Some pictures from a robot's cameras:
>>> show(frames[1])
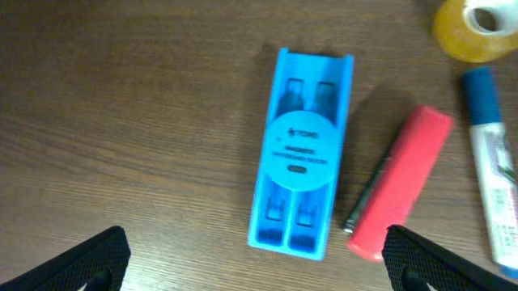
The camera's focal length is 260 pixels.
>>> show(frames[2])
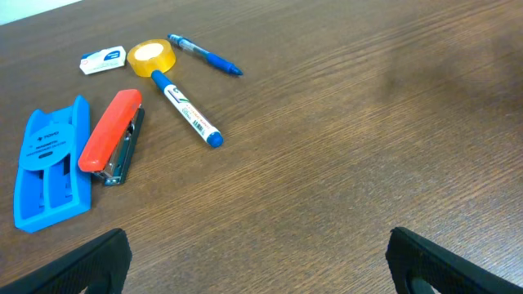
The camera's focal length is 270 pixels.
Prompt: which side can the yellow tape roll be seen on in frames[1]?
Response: right

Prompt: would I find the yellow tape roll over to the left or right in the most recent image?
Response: left

